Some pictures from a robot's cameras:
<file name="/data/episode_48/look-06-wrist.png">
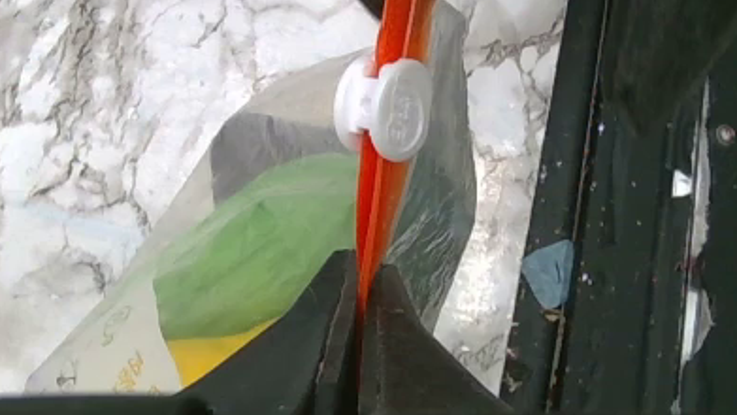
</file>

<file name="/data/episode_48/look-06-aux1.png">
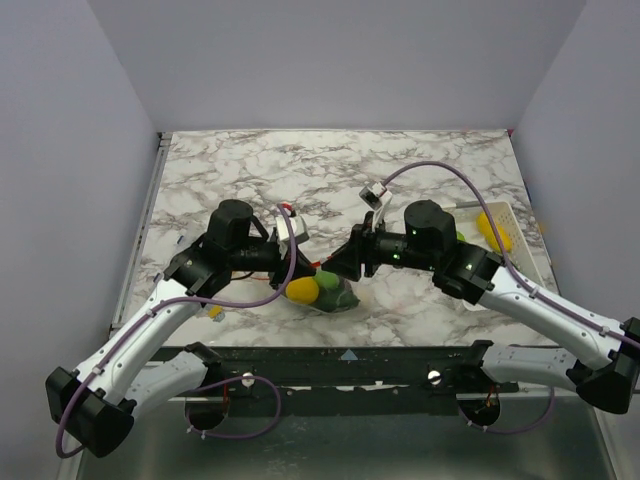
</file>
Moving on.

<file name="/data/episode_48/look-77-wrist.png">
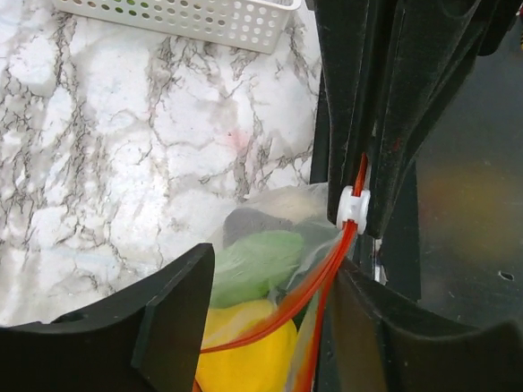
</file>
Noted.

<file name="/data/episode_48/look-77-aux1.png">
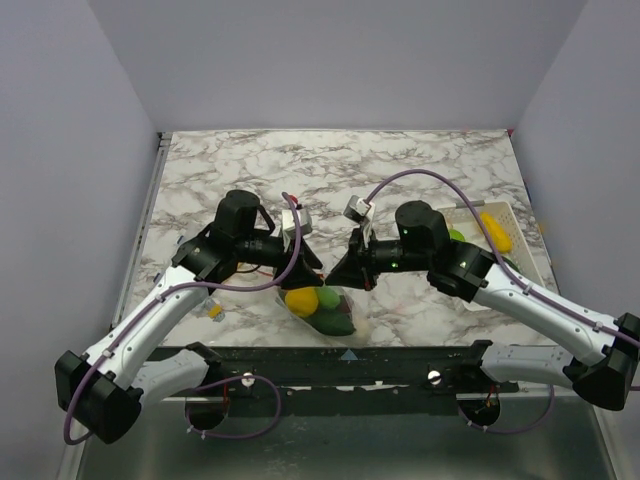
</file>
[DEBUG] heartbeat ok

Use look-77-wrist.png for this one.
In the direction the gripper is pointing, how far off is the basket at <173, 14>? 368 millimeters
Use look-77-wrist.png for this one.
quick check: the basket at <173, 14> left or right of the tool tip left
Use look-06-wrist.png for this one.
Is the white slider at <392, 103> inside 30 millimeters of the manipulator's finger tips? no
